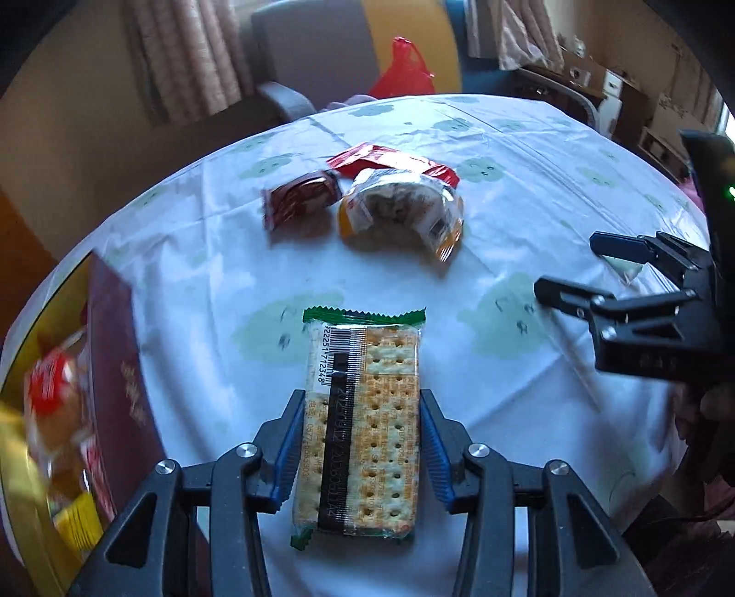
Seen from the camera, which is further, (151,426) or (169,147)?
(169,147)

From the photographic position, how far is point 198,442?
12.2cm

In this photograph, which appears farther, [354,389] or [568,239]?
[568,239]

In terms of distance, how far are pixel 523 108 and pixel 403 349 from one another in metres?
0.568

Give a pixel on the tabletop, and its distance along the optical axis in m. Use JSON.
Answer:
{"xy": [528, 193], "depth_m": 0.209}

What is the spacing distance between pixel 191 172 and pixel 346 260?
0.982ft

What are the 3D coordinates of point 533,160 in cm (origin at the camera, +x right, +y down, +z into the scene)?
(19.8, -18.3, 24.1)

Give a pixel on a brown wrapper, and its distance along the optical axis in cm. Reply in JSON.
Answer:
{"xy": [301, 198], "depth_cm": 19.4}

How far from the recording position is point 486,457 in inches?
2.76

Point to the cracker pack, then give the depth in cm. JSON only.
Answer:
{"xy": [363, 423], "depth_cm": 10.1}

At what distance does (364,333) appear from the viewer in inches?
4.85

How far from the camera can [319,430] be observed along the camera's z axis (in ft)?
0.328

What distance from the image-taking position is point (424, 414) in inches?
3.85

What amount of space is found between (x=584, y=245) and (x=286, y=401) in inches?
9.58

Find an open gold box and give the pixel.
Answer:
(28, 441)

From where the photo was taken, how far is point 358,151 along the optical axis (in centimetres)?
24.6

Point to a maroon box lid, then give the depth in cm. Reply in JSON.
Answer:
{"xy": [122, 391], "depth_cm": 11.0}

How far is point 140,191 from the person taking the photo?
0.940 metres

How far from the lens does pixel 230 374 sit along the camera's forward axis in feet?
0.466

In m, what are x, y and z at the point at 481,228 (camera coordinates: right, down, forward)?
(0.089, -0.068, 0.187)

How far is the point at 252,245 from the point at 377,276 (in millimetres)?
102

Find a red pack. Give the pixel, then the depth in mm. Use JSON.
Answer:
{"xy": [391, 161], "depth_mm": 223}

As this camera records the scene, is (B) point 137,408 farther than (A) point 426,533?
Yes
